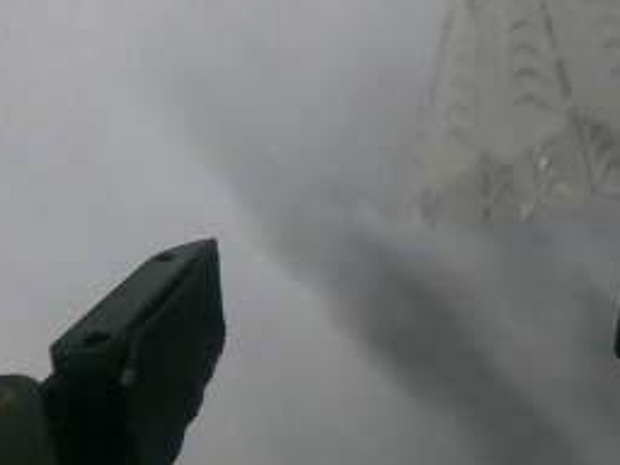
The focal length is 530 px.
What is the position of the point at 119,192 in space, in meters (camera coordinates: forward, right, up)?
(0.139, -0.047, 0.010)

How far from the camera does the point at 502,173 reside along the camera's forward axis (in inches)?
4.47

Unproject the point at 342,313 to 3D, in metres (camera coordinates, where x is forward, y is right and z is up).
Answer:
(0.128, 0.008, -0.020)

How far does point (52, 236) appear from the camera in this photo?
5.75 inches

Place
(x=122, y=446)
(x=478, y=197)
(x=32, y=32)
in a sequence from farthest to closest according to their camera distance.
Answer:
(x=32, y=32), (x=478, y=197), (x=122, y=446)

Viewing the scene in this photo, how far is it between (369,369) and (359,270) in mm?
25

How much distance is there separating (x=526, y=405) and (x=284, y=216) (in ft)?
0.241

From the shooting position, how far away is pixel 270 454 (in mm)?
139

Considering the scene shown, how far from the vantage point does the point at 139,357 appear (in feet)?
0.224

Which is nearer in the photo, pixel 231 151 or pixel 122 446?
pixel 122 446

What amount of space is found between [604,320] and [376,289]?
0.053 meters

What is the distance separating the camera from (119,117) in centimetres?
13.6

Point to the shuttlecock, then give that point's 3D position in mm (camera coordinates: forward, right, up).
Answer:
(594, 71), at (64, 37, 21)

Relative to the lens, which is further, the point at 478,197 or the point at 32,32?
the point at 32,32

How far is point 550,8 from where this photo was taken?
2.85 inches

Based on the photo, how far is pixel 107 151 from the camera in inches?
5.43

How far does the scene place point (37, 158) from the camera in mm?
143

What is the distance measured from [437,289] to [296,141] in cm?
4.8
